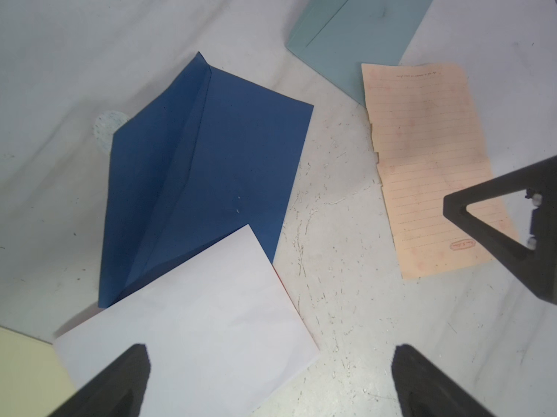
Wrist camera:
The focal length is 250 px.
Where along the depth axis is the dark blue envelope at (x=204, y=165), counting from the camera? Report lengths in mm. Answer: 226 mm.
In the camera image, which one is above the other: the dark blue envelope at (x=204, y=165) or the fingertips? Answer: The dark blue envelope at (x=204, y=165).
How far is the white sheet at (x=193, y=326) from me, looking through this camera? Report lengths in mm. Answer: 206 mm.
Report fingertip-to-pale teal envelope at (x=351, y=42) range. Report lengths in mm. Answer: 306 mm.
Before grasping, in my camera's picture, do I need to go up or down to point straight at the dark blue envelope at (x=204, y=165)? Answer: Up.
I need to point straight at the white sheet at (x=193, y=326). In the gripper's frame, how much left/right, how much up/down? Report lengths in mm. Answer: 66 mm left; 79 mm down.
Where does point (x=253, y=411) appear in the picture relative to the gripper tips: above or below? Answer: Below.
